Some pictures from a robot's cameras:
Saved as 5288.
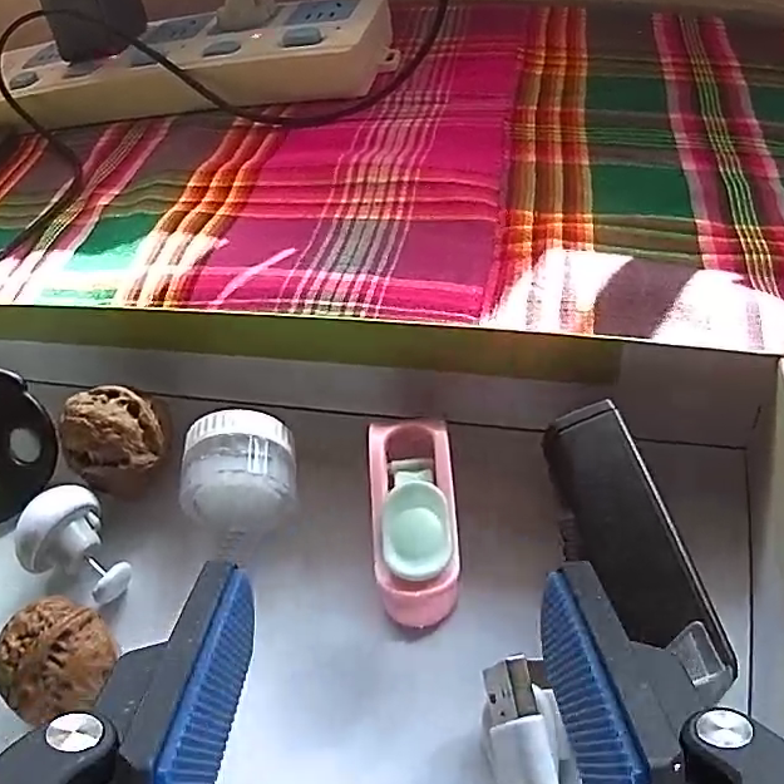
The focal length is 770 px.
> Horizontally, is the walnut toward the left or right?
left
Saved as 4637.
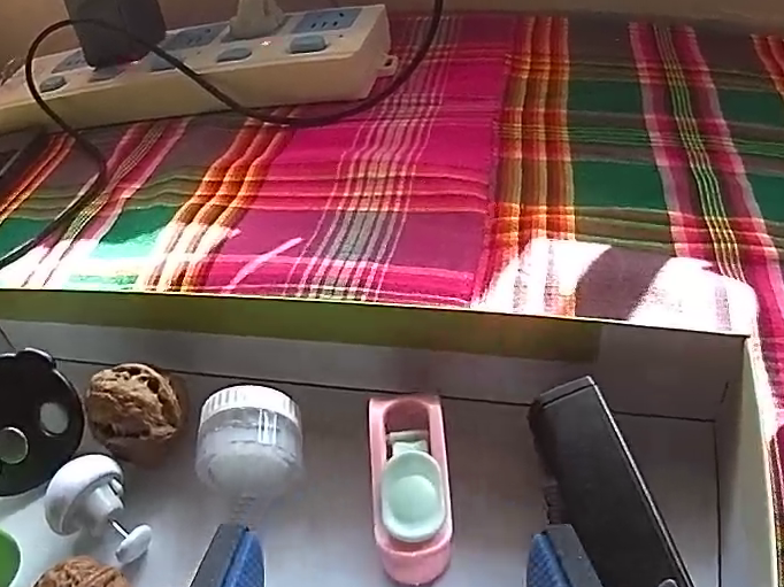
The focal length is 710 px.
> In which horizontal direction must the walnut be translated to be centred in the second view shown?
right
